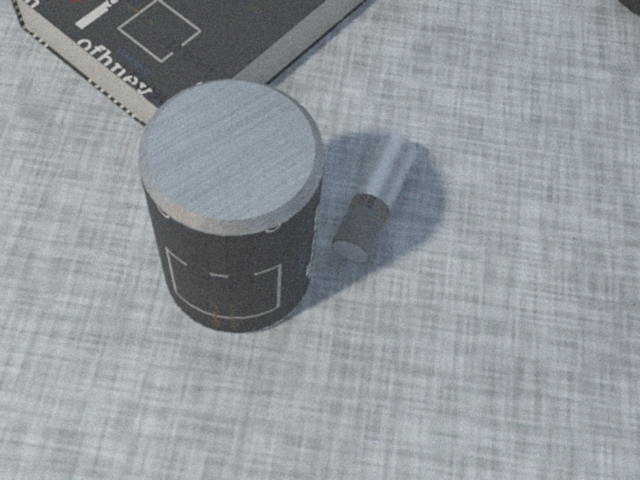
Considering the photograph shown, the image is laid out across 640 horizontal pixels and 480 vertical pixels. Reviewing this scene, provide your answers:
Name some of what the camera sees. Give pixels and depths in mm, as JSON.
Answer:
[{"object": "can", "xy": [233, 201], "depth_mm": 325}]

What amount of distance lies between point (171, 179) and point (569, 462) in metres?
0.23

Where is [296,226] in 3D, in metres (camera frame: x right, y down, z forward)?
(-0.009, -0.005, 0.340)

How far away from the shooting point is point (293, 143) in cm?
33.9

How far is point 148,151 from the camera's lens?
333 millimetres

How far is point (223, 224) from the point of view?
32.1cm

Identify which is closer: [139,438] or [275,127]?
[275,127]

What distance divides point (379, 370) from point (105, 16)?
0.24 metres

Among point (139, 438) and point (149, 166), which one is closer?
point (149, 166)

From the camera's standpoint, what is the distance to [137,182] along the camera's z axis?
45.3 centimetres

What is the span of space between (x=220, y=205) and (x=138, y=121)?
6.61 inches

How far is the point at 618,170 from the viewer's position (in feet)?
1.56

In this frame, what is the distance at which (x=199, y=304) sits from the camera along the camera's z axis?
0.39 meters

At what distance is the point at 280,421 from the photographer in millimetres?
398

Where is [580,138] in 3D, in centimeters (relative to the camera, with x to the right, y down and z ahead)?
(14.8, -5.8, 48.4)

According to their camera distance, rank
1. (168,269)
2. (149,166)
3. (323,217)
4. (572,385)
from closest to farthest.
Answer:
(149,166) → (168,269) → (572,385) → (323,217)

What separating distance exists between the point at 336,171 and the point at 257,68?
72 millimetres

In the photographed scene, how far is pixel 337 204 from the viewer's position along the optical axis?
0.45 metres
